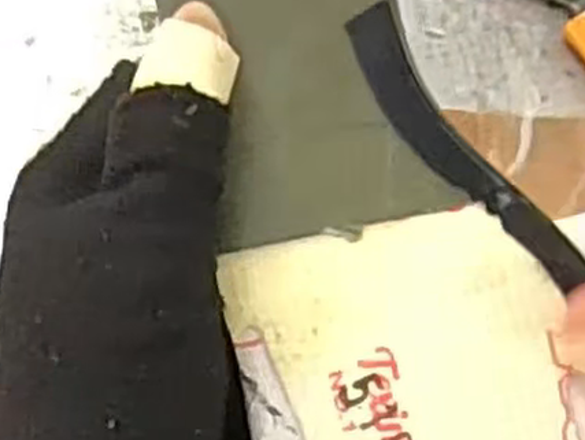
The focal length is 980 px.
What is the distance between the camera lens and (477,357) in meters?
0.198

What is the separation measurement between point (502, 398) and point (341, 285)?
0.040 meters

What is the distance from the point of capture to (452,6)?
369 millimetres

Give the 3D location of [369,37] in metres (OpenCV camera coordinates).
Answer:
(0.016, -0.037, 0.202)

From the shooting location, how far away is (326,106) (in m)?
0.202

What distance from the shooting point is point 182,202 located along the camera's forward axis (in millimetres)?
188

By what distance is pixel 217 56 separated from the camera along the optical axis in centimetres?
19.6

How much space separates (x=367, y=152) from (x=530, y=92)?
172mm

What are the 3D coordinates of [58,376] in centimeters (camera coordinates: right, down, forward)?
(-4.3, 2.9, 18.4)

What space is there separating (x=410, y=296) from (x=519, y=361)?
26mm

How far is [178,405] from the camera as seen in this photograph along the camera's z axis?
18.8cm

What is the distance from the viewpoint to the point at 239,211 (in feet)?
0.662

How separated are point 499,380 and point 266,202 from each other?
6.0 centimetres

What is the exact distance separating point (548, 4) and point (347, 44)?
188 millimetres

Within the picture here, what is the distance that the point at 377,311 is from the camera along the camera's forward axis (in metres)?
0.199

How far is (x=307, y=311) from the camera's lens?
0.656 feet

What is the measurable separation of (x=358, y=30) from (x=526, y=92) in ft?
0.554

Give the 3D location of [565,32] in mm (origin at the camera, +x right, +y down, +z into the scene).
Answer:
(99, -68, 354)
